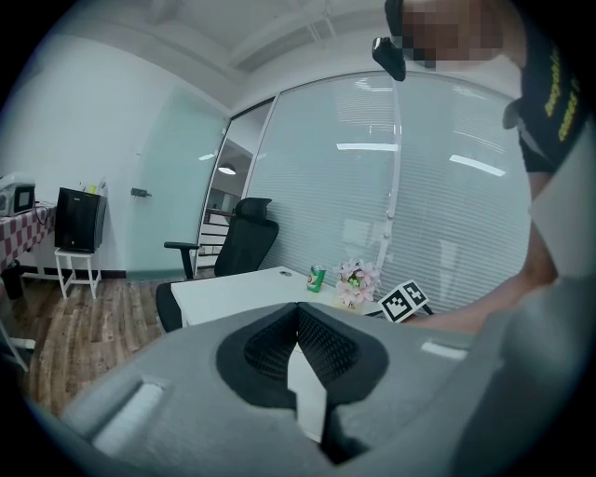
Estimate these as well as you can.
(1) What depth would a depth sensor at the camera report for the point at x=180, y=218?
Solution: ~1466mm
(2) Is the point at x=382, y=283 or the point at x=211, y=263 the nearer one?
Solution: The point at x=382, y=283
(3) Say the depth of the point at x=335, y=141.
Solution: ~802mm
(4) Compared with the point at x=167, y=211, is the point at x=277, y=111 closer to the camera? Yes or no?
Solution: Yes
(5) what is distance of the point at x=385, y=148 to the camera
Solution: ~648mm
